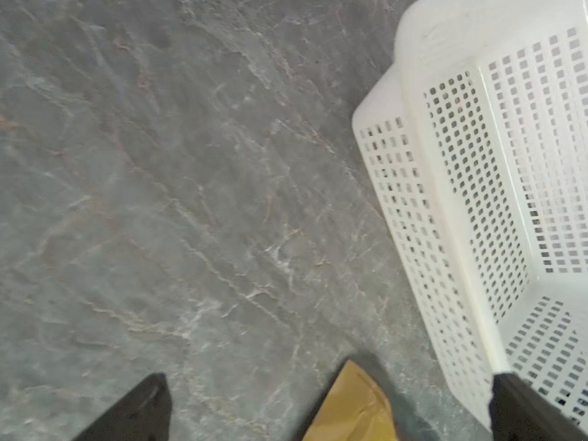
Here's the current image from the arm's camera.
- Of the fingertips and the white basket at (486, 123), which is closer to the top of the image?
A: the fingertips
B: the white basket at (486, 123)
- B
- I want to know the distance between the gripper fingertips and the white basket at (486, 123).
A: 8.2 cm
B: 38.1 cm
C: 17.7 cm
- B
